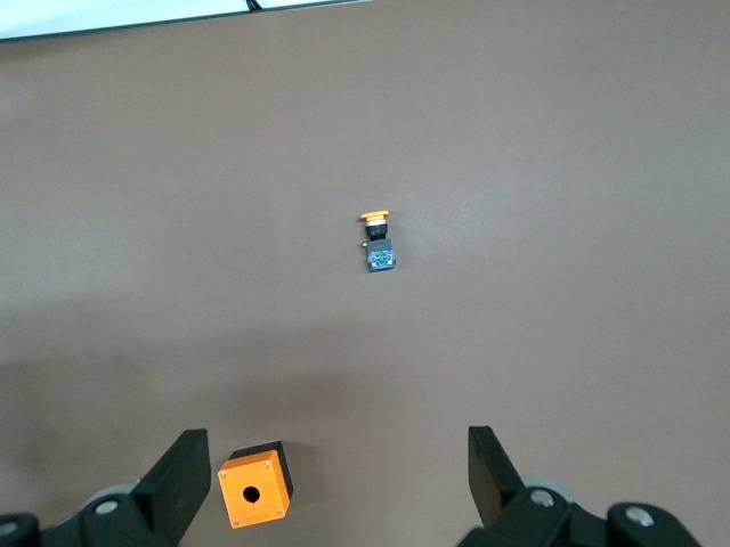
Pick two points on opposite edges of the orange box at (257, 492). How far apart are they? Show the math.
Real size ≈ 8.7 cm
Endpoints: (248, 453), (264, 522)
Apparent size = sqrt((264 - 248)^2 + (522 - 453)^2) = 71 px
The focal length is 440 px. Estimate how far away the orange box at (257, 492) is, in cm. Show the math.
Distance from the camera = focal length * real size / apparent size = 440 * 8.7 / 71 = 53.9 cm
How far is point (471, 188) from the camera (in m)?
0.602
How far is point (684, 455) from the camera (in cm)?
60.7
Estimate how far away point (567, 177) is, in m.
0.598
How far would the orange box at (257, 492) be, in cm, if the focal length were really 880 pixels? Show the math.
Distance from the camera = focal length * real size / apparent size = 880 * 8.7 / 71 = 107.8 cm
